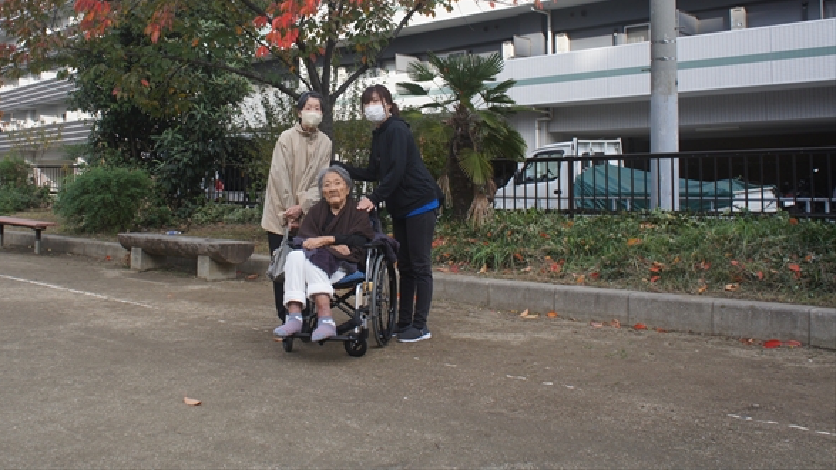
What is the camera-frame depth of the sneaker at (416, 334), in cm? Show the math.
Opposite edges: (396, 337), (430, 332)
Real size across the view ≈ 21.4 cm
Size in the image = √((430 − 396)² + (337 − 332)²) = 34 px
Focal length ≈ 830 px
Depth = focal length × real size ÷ size in the image = 830 × 21.4 ÷ 34 = 522.4 cm
